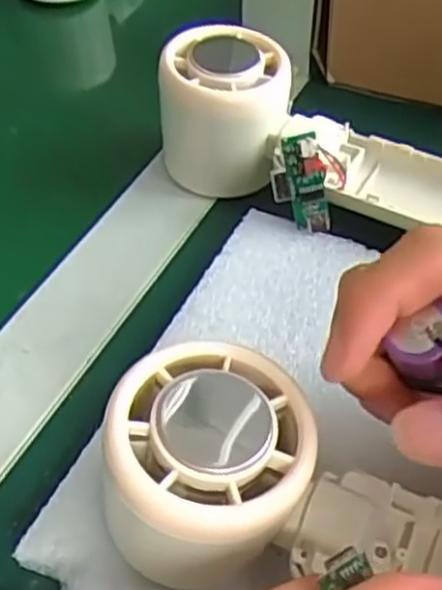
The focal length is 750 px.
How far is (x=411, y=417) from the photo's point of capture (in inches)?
7.20

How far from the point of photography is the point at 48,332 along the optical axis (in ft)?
0.986

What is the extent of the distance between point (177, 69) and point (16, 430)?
0.167 metres

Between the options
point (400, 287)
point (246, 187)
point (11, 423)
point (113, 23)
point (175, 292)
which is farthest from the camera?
point (113, 23)

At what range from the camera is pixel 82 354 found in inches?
11.67

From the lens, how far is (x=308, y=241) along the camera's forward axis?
0.318 meters

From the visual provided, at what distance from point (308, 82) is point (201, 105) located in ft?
0.397

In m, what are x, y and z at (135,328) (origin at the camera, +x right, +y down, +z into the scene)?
(-0.034, 0.014, 0.299)

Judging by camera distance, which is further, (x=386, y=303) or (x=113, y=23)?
(x=113, y=23)

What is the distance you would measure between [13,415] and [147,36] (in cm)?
37.0

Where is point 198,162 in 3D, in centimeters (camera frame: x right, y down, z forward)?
(-1.0, -5.8, 34.3)

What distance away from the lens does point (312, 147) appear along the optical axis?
305 millimetres

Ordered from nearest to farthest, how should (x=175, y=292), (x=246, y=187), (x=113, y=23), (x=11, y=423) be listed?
(x=11, y=423), (x=175, y=292), (x=246, y=187), (x=113, y=23)

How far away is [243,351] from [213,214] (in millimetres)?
144

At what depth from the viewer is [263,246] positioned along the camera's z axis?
1.037 ft

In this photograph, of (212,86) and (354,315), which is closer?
(354,315)

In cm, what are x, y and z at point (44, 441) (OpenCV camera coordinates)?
(-6.3, 5.2, 26.4)

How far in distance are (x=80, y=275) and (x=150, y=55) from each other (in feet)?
0.978

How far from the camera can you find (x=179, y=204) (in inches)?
13.80

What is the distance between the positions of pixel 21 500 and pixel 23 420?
35 mm

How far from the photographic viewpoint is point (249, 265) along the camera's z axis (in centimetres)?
30.9

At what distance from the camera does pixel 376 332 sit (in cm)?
17.3

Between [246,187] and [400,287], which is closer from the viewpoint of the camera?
[400,287]
